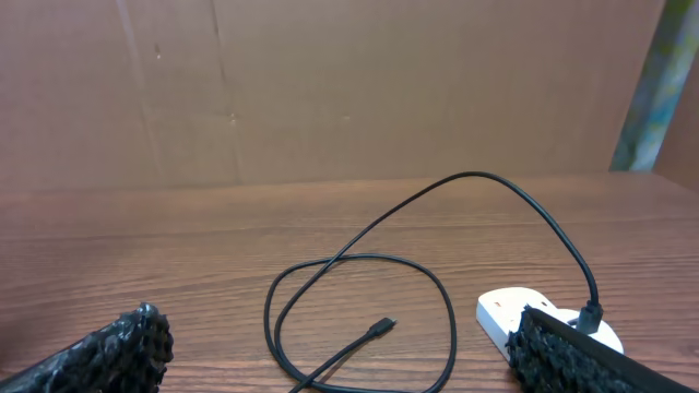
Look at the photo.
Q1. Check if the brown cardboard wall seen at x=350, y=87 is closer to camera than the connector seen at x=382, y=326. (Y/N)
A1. N.

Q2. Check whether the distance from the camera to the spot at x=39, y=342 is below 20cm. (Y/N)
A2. N.

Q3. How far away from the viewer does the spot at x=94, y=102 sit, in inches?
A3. 22.8in.

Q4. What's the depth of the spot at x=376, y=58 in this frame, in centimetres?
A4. 55.3cm.

